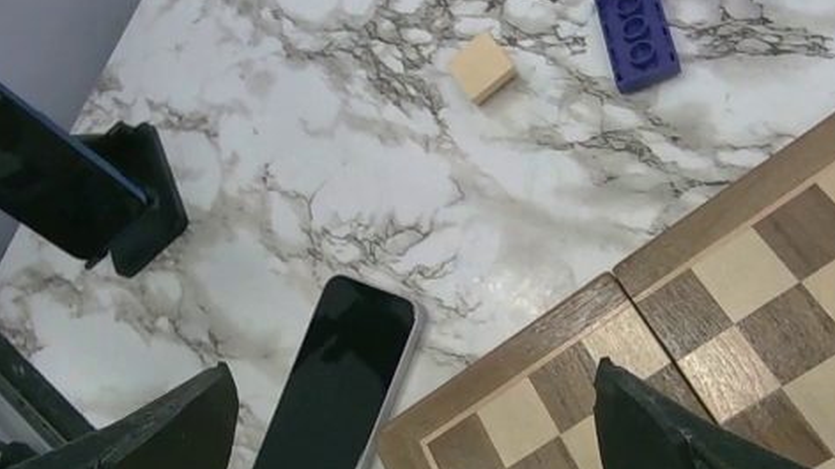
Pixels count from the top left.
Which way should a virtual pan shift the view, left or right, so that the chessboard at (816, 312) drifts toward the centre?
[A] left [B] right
[B] right
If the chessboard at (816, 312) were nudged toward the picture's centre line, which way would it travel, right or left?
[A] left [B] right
[A] left
